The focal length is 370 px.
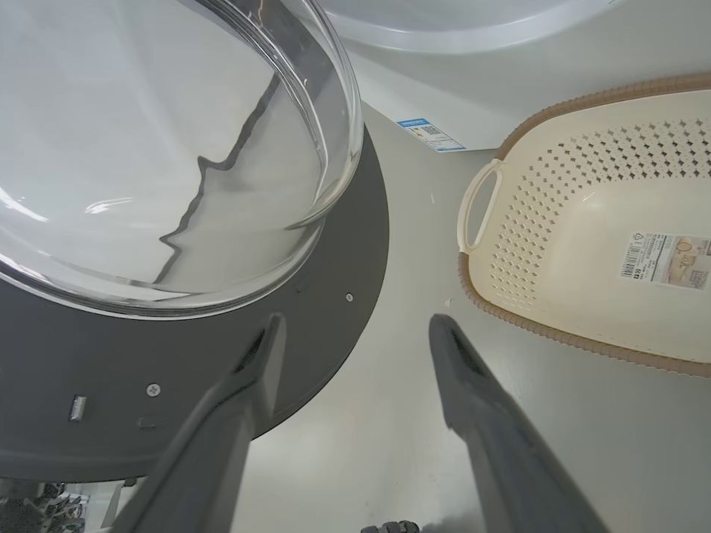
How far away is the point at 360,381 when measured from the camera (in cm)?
69.3

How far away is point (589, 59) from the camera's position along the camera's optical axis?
0.326m

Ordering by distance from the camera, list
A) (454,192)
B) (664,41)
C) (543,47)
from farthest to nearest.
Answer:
(454,192)
(543,47)
(664,41)

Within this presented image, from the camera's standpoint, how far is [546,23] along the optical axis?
31.4cm

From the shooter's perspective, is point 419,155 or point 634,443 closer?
point 634,443

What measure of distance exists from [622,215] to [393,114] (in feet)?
1.114

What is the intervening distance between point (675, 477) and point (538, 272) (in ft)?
0.829

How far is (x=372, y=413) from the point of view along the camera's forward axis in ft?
2.104

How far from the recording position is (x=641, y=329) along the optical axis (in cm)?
38.0

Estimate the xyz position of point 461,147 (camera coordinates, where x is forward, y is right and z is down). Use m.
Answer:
(0.615, 0.172, -0.193)

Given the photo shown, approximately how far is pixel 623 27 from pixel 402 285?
47.7cm

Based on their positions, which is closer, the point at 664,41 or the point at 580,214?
the point at 664,41

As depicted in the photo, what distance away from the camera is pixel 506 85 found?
408mm

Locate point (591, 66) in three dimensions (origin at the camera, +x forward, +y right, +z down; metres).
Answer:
(0.333, 0.207, -0.176)

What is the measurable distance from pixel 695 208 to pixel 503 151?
202 millimetres

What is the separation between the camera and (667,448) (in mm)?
341

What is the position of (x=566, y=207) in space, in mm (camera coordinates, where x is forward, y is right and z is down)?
(477, 269, -75)

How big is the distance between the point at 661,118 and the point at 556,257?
18.8cm

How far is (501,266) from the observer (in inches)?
17.48

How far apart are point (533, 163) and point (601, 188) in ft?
0.319

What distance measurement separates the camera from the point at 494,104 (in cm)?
45.3

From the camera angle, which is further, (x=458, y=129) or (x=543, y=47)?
(x=458, y=129)

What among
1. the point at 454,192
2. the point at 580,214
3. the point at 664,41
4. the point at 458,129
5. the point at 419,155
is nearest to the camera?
the point at 664,41
